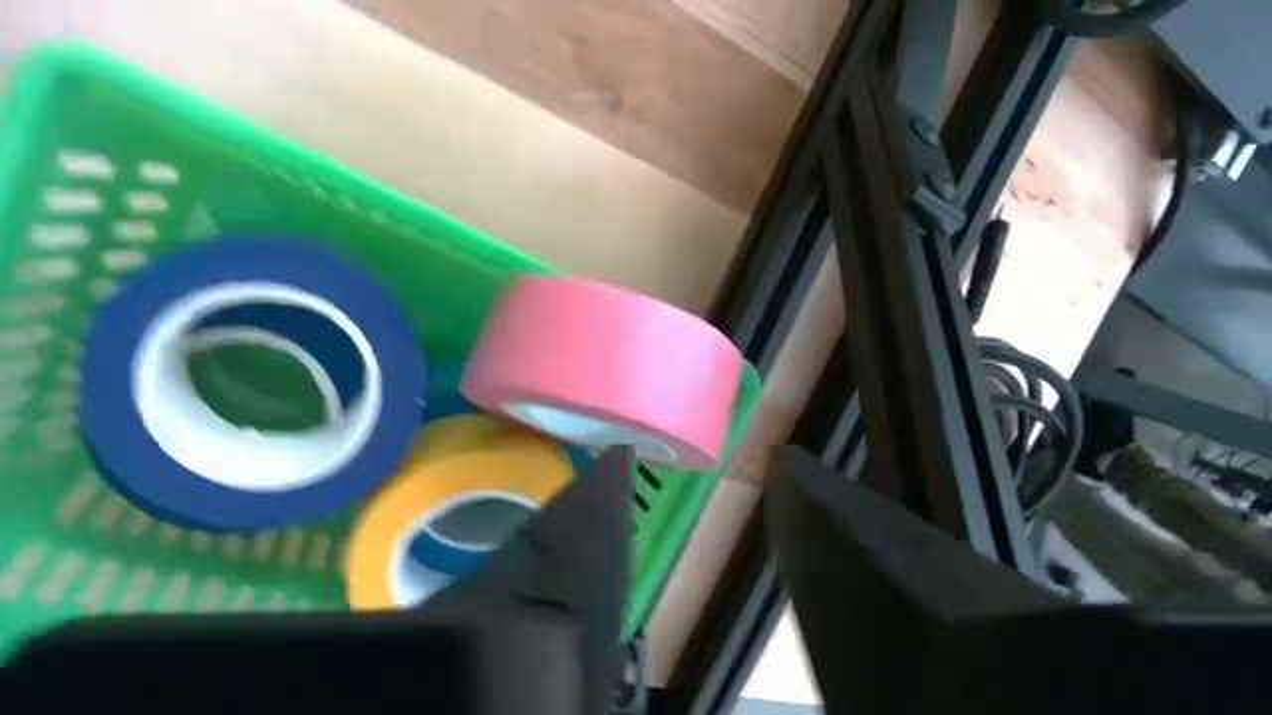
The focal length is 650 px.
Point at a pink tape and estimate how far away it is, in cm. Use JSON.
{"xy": [605, 368], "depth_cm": 11.9}
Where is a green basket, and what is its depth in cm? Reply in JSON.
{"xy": [120, 120], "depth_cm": 14.2}
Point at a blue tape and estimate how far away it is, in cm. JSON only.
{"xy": [251, 378], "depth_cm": 16.5}
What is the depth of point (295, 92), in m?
0.161
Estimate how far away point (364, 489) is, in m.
0.142
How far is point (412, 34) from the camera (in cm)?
16.6
